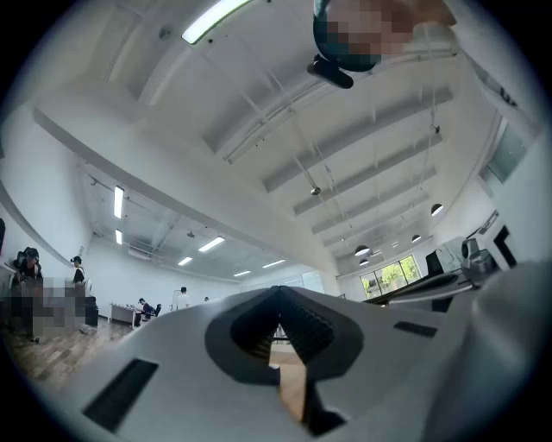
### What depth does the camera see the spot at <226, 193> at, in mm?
1965 mm

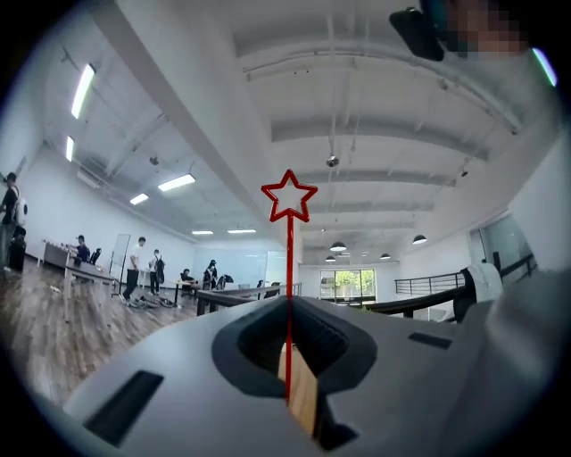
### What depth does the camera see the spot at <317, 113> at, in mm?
1882 mm

